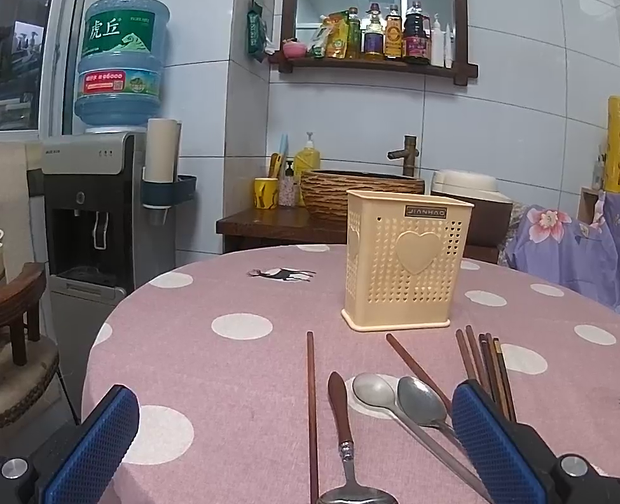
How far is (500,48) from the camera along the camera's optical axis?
121.9cm

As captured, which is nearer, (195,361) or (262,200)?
(195,361)

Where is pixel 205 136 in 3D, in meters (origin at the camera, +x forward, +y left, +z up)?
(1.101, 0.309, 0.347)

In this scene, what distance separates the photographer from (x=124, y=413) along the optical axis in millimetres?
92

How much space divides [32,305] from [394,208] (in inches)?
20.18

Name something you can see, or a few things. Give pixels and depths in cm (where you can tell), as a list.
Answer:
- dark side counter [269, 226]: 106.5 cm
- water dispenser [91, 204]
- dark wooden wall shelf [374, 61]: 124.7 cm
- blue bottle [123, 64]: 86.7 cm
- sliding window [8, 45]

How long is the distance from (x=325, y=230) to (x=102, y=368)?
77.5 centimetres

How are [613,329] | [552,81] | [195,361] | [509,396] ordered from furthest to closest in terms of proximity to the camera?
[552,81]
[613,329]
[195,361]
[509,396]

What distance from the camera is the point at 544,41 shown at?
3.834 feet

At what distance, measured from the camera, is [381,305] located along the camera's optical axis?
439 millimetres

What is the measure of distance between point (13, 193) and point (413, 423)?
109.3 cm

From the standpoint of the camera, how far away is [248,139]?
1288 millimetres

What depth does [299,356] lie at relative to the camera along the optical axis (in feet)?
1.245

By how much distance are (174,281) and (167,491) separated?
40.4 cm

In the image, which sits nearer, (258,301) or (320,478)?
(320,478)

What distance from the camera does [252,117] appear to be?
1.298 metres

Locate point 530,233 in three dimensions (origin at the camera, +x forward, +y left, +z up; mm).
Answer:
(942, -601, 56)

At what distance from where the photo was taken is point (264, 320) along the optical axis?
45.8cm
